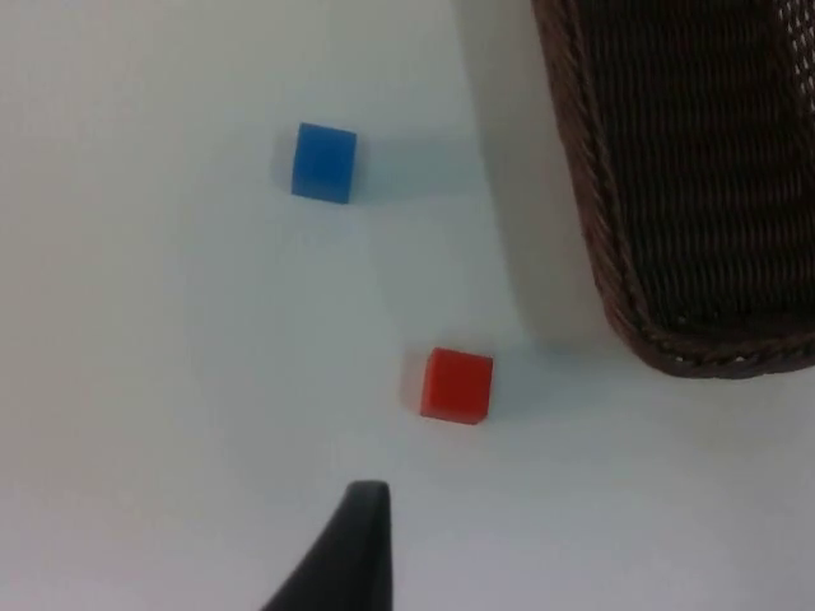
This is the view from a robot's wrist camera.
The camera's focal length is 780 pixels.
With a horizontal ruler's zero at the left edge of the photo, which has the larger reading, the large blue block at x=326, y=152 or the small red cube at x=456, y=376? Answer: The small red cube
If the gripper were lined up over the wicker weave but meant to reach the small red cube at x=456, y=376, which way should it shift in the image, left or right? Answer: Left
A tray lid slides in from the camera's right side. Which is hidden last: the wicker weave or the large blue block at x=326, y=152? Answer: The large blue block
